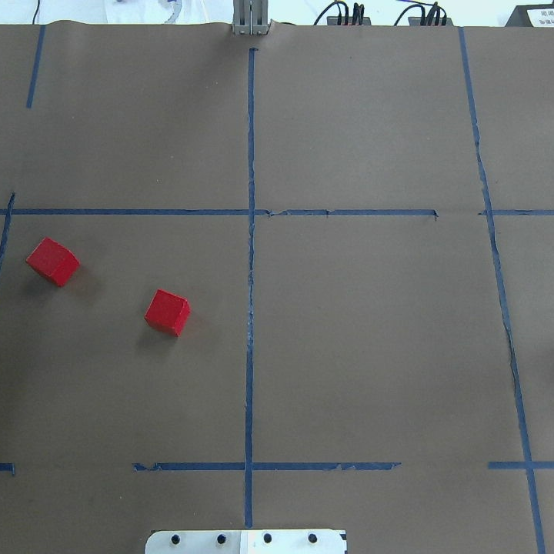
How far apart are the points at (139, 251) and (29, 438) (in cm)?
31.9
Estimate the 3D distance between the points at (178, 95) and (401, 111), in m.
0.407
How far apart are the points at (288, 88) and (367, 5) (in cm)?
38.4
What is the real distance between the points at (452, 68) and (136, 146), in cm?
60.3
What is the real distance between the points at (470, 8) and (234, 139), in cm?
67.4
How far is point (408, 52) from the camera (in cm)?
102.0
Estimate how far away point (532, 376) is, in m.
0.804
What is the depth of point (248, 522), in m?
0.732
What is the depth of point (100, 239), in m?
0.883
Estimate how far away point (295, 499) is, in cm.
74.0
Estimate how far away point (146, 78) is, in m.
0.991
